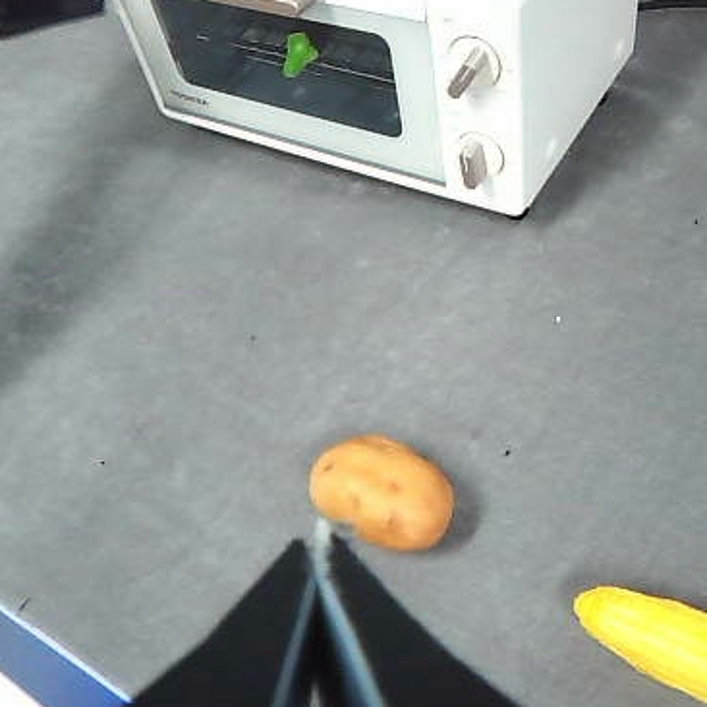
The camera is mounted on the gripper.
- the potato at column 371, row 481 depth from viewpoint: 509 mm
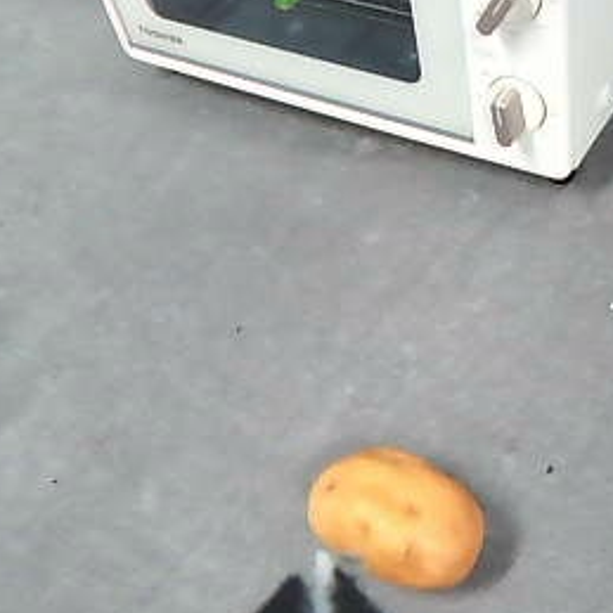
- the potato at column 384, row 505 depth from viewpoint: 509 mm
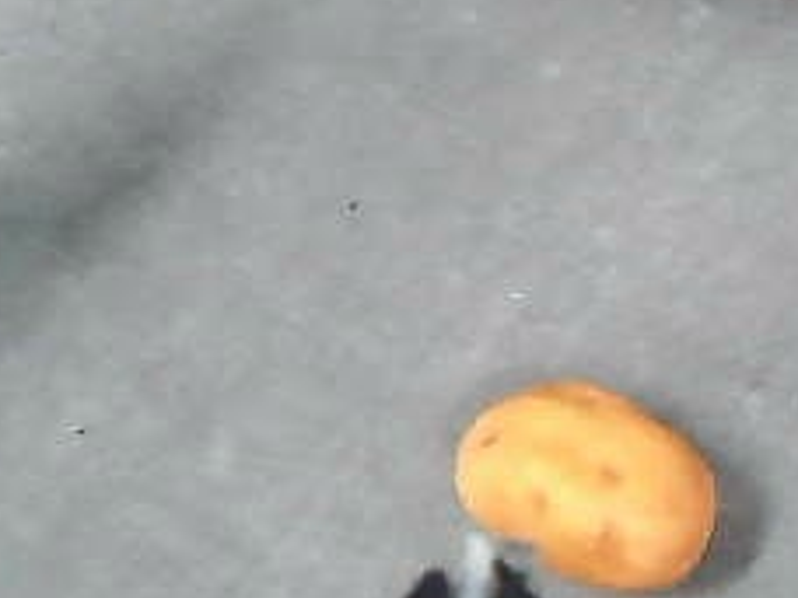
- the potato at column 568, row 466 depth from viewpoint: 509 mm
